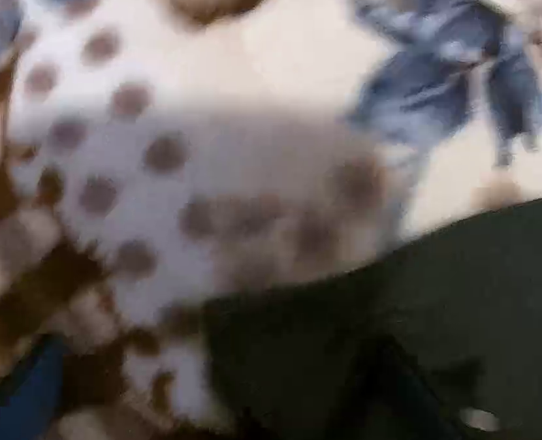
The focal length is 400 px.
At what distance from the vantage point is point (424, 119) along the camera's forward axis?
0.401 feet

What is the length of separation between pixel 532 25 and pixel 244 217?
0.527 feet

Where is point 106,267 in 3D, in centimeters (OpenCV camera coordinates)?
(-4.2, 1.2, 9.7)

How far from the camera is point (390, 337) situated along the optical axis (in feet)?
0.35

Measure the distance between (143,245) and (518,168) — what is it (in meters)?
0.13

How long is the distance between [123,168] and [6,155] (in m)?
0.04

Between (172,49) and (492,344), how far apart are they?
5.31 inches

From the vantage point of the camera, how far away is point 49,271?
9.4 centimetres

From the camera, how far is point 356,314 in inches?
4.15

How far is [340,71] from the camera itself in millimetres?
117

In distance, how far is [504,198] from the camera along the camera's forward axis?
0.415 feet

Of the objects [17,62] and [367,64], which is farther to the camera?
[367,64]

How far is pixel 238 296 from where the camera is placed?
0.10 m

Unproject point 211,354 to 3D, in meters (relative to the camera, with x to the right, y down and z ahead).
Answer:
(-0.015, 0.035, 0.101)

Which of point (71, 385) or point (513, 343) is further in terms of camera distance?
point (513, 343)

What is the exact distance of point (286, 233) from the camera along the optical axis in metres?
0.11

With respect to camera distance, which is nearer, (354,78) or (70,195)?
(70,195)

